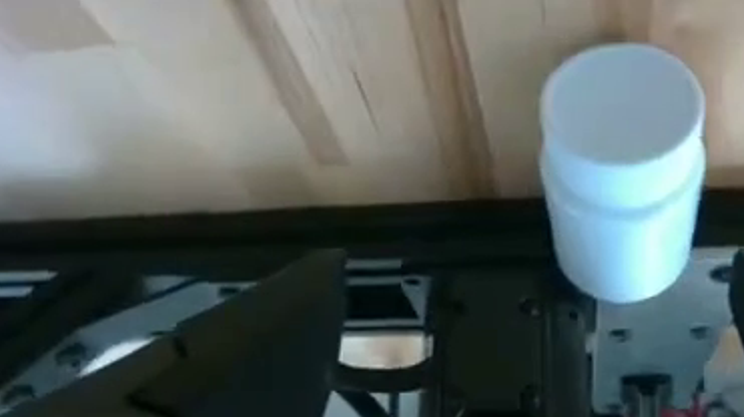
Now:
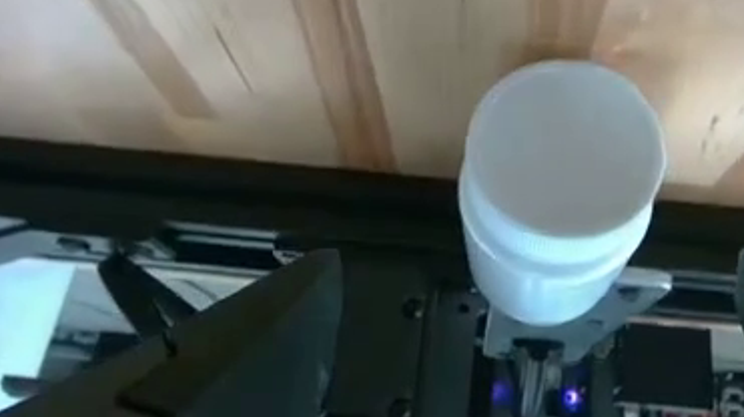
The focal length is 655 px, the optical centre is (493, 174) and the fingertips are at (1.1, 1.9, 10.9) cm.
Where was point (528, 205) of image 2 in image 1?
[595, 148]
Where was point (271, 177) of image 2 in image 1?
[394, 214]
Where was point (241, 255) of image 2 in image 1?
[383, 297]
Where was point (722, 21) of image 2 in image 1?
out of view
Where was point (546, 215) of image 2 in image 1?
[610, 152]
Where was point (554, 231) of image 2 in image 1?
[619, 162]
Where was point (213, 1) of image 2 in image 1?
[354, 43]
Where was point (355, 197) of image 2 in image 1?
[465, 218]
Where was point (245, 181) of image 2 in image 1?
[372, 222]
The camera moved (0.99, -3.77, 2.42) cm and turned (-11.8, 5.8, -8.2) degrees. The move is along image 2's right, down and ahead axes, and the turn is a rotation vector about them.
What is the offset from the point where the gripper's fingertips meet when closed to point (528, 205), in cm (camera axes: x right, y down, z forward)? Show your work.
Match in image 1: (595, 148)
Lens distortion: small
Without the rotation = (595, 148) rotated by (11.8, -5.8, 8.2) degrees = (542, 22)
Disparity in y = 22 − 205 = -183 px
Pixels from centre = 22 − 174 = -152 px
Depth = (focal length × move down − pixels from centre × move ahead) ÷ disparity = (655 × (-3.77) − (-152) × 2.42) ÷ (-183) = (-2469.35 − (-367.84)) ÷ (-183) = -2101.51 ÷ (-183) = 11.5 cm
Right of the camera = (x − centre x) × depth ÷ focal length = (528 − 493) × 11.5 ÷ 655 = 0.6 cm
Down from the camera = (y − centre y) × depth ÷ focal length = (205 − 174) × 11.5 ÷ 655 = 0.5 cm
From the fingertips = (right, down, depth) − fingertips = (0.6, 0.5, 11.5) − (1.1, 1.9, 10.9) = (-0.5, -1.4, 0.6) cm
Between the fingers? maybe
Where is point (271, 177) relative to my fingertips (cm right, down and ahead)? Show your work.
Match in image 1: (394, 214)
Lens distortion: small
Without the rotation = (394, 214) rotated by (11.8, -5.8, 8.2) degrees = (328, 58)
Disparity in y = 58 − 177 = -119 px
Pixels from centre = 58 − 174 = -116 px
Depth = (focal length × move down − pixels from centre × move ahead) ÷ disparity = (655 × (-3.77) − (-116) × 2.42) ÷ (-119) = (-2469.35 − (-280.72)) ÷ (-119) = -2188.63 ÷ (-119) = 18.4 cm
Right of the camera = (x − centre x) × depth ÷ focal length = (271 − 493) × 18.4 ÷ 655 = -6.2 cm
Down from the camera = (y − centre y) × depth ÷ focal length = (177 − 174) × 18.4 ÷ 655 = 0.1 cm
From the fingertips = (right, down, depth) − fingertips = (-6.2, 0.1, 18.4) − (1.1, 1.9, 10.9) = (-7.3, -1.8, 7.5) cm
Between the fingers? no
